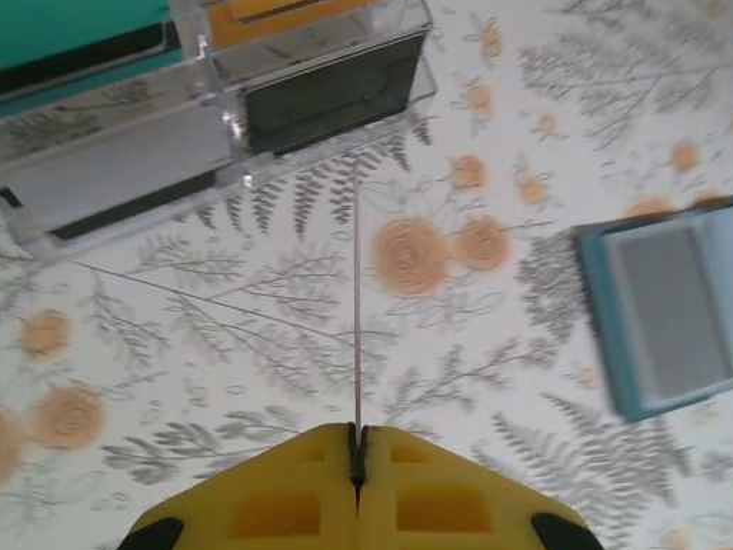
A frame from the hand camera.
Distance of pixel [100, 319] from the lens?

9.9 inches

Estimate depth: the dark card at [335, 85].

9.4 inches

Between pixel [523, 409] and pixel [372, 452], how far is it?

9.1 inches

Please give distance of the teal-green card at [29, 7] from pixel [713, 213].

13.7 inches

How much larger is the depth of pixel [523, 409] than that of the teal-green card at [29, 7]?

4.9 inches

